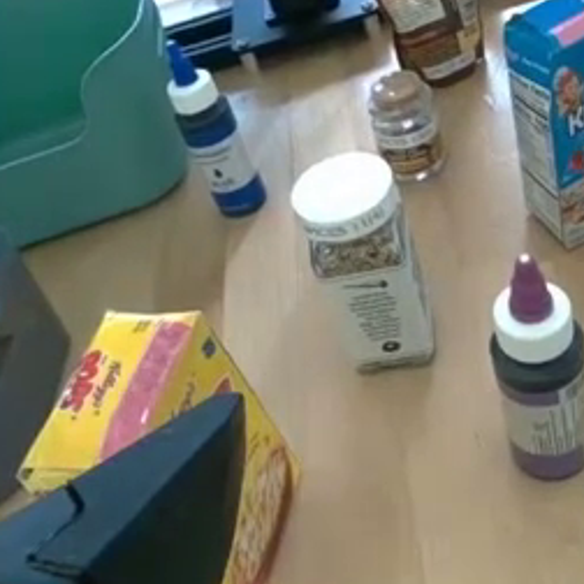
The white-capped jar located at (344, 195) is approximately 4.4 centimetres in width.
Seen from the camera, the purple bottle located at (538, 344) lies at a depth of 26.3 centimetres.
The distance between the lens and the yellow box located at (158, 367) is 25.8 centimetres.
